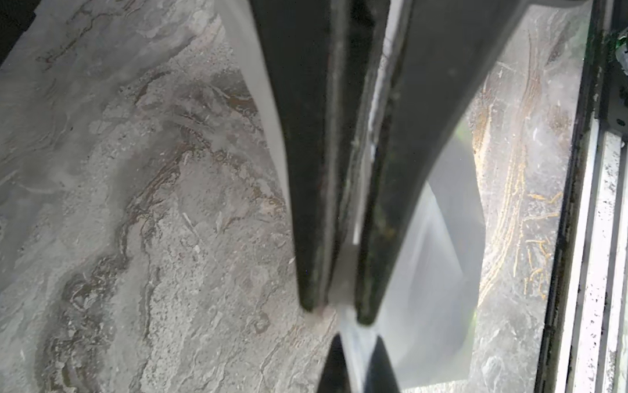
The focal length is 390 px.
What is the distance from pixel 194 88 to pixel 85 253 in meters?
0.15

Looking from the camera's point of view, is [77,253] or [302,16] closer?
[302,16]

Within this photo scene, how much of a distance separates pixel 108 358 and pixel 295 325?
0.450 ft

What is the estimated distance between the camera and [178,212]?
1.132ft

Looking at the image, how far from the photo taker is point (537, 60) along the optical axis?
390 mm

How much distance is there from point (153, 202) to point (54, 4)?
189mm

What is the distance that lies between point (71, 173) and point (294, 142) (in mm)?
329

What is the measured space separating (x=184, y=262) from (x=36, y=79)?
191 millimetres

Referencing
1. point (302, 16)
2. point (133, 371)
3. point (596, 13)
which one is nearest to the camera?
point (302, 16)

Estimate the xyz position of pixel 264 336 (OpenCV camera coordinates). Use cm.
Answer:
(-3.7, 10.2, 34.1)

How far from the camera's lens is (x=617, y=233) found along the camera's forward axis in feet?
1.23

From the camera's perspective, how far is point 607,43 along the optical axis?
399 millimetres

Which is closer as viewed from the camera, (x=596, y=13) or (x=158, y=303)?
(x=158, y=303)

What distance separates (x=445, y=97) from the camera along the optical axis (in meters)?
0.06

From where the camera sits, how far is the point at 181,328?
33.7cm

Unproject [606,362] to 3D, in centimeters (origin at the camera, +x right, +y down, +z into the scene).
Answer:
(27.6, 14.4, 36.0)

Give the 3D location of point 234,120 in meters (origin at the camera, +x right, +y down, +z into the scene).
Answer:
(-0.070, -0.067, 0.357)

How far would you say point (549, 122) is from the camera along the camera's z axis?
0.38m

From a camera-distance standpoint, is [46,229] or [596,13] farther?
[596,13]

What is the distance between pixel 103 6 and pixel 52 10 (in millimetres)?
40

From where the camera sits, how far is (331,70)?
0.07 meters

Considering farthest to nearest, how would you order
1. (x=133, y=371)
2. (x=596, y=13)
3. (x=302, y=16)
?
(x=596, y=13)
(x=133, y=371)
(x=302, y=16)

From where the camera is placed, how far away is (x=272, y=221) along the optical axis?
1.149 ft
